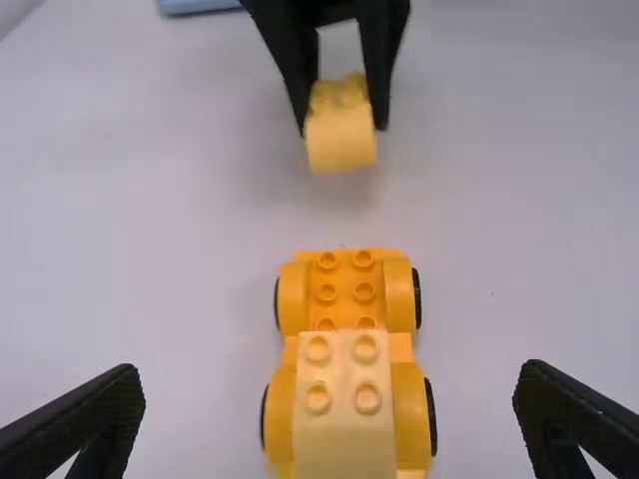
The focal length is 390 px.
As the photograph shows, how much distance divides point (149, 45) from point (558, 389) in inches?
17.59

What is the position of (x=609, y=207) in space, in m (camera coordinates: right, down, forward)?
(0.150, -0.019, 0.205)

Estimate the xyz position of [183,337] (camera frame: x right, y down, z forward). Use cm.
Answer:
(-7.2, 4.7, 19.3)

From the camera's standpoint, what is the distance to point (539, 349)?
16.8 centimetres

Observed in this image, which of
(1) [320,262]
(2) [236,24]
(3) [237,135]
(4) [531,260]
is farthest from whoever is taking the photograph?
(2) [236,24]

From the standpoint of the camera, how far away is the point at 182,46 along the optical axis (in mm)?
377

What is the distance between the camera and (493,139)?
0.247 m

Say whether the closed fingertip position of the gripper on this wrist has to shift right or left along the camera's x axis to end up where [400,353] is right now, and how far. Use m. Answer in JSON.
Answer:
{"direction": "right", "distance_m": 0.026}

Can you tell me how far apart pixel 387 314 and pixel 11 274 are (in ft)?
0.746

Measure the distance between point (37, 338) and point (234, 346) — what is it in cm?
11.0

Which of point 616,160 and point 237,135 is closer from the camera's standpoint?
point 616,160

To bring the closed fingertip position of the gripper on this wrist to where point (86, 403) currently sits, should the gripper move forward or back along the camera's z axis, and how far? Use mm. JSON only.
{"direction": "back", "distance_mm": 21}

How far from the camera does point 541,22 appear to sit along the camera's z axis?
32.0 centimetres

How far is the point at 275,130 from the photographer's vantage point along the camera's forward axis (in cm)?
28.0

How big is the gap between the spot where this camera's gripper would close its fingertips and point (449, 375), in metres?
0.091

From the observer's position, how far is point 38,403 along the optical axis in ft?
0.598

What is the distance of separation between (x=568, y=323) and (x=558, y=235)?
0.050m

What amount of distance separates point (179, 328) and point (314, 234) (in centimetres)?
8.6

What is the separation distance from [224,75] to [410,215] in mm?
220

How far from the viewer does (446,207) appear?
22.0cm

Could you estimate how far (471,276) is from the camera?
0.631 ft

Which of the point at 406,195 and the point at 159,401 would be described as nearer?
the point at 159,401

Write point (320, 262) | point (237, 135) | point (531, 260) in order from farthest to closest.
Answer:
1. point (237, 135)
2. point (531, 260)
3. point (320, 262)

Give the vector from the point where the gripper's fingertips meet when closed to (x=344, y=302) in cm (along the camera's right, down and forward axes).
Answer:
(0.6, -1.0, 6.6)

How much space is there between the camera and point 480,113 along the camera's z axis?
0.863 feet

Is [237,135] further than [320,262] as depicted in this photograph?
Yes

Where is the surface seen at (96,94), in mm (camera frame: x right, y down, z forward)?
(-207, -133, 345)
